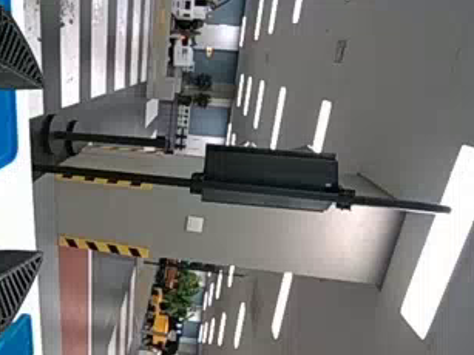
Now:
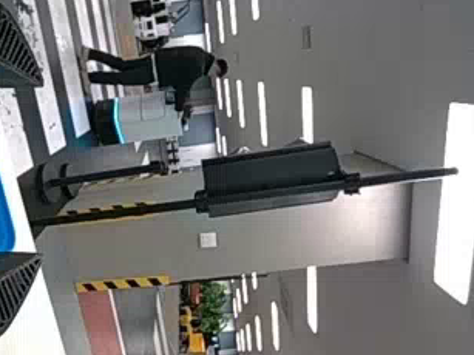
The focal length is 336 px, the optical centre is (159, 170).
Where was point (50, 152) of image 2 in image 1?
[62, 104]
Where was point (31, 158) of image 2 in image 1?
[43, 106]
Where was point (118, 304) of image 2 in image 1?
[94, 267]
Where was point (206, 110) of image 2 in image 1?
[223, 103]
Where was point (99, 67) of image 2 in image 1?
[128, 35]
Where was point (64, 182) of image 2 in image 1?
[69, 137]
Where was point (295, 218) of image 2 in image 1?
[283, 223]
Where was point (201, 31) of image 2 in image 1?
[237, 23]
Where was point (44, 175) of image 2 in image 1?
[51, 125]
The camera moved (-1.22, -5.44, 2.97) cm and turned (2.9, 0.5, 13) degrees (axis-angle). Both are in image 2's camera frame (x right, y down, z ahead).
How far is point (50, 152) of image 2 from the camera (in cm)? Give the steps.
Same point in image 1: (62, 104)
Lens distortion: small
With the camera's turn undone = (62, 104) rotated by (-2.9, -0.5, -13) degrees = (49, 145)
Parallax in y = 145 - 152 = -7 px, too small to triangulate
Estimated depth ≈ 272.5 cm
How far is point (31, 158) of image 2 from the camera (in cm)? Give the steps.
Same point in image 1: (43, 106)
Lens distortion: small
With the camera's turn undone = (43, 106) rotated by (-2.9, -0.5, -13) degrees = (31, 151)
Parallax in y = 151 - 158 = -7 px, too small to triangulate
Estimated depth ≈ 238.4 cm
